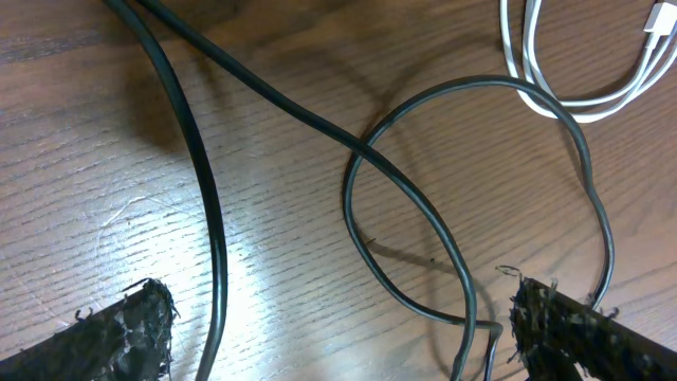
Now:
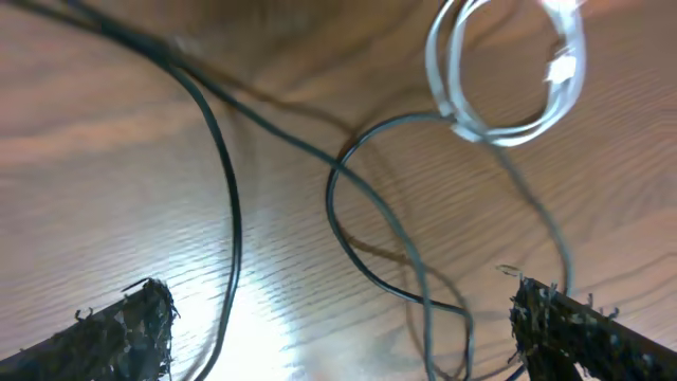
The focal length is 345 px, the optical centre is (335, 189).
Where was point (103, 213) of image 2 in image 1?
[1, 220]
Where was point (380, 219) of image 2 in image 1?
[409, 217]
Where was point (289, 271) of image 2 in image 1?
[288, 285]
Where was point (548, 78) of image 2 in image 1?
[650, 29]
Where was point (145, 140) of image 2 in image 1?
[61, 105]
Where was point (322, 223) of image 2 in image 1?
[334, 225]
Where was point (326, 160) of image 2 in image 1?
[345, 141]
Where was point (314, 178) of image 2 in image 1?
[327, 165]
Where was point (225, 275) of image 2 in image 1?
[202, 295]
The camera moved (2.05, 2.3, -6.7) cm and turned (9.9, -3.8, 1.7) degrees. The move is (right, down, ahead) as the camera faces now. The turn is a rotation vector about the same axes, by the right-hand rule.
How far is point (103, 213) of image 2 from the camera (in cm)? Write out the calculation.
Same point in image 1: (1, 220)
Lens distortion: small
Corrected for the turn = (1, 220) rotated by (-9.9, 3.8, -1.7) degrees = (35, 287)
Parallax in y = 287 − 213 = 74 px
Pixels from centre = 287 − 189 = 98 px
Depth = (focal length × move down − pixels from centre × move ahead) ÷ parallax = (345 × 2.3 − 98 × (-6.7)) ÷ 74 = (793.5 − (-656.6)) ÷ 74 = 1450.1 ÷ 74 = 19.6 cm
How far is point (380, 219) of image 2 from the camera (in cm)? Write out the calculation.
Same point in image 1: (409, 217)
Lens distortion: small
Corrected for the turn = (409, 217) rotated by (-9.9, 3.8, -1.7) degrees = (438, 277)
Parallax in x = 438 − 380 = 58 px
Pixels from centre = 438 − 335 = 103 px
Depth = (focal length × move right − pixels from centre × move ahead) ÷ parallax = (345 × 2.05 − 103 × (-6.7)) ÷ 58 = (707.25 − (-690.1)) ÷ 58 = 1397.35 ÷ 58 = 24.1 cm
